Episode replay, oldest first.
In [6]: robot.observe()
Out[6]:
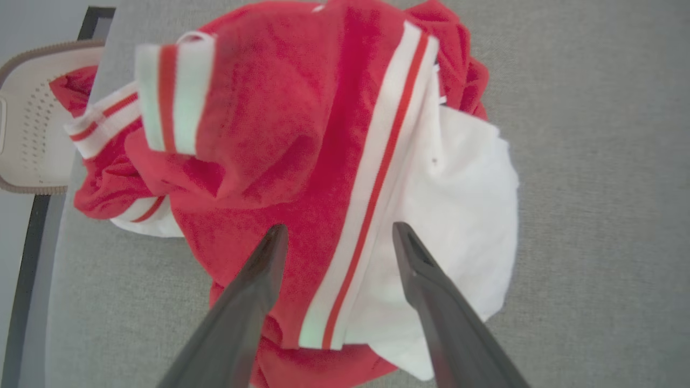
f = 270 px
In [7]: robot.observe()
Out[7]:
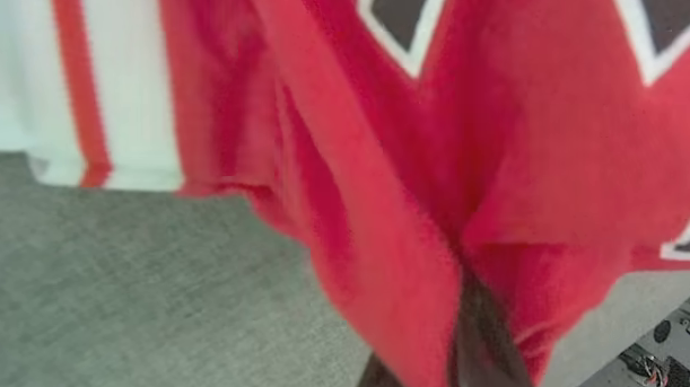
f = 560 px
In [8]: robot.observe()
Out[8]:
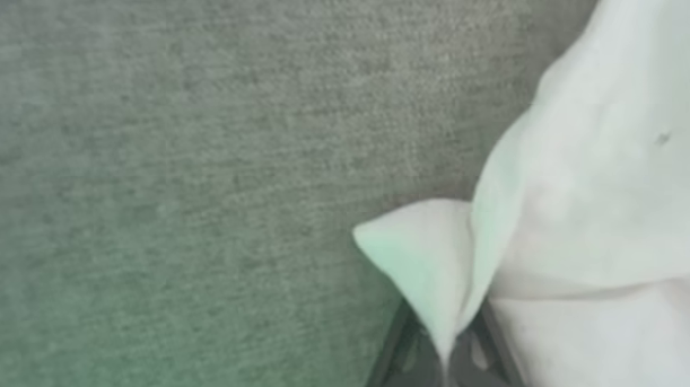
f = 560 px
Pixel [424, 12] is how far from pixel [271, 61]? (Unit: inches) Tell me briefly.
I'd say 1 inch.

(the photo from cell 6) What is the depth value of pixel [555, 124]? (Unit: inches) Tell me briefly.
Looks like 7 inches.

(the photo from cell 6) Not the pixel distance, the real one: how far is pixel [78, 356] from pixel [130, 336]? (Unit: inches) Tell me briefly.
Best guess: 2 inches.

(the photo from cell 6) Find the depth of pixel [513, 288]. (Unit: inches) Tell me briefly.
Approximately 6 inches.

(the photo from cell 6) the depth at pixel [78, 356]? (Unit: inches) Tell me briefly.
Roughly 7 inches from the viewpoint.

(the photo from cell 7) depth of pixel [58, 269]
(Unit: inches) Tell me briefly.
5 inches.

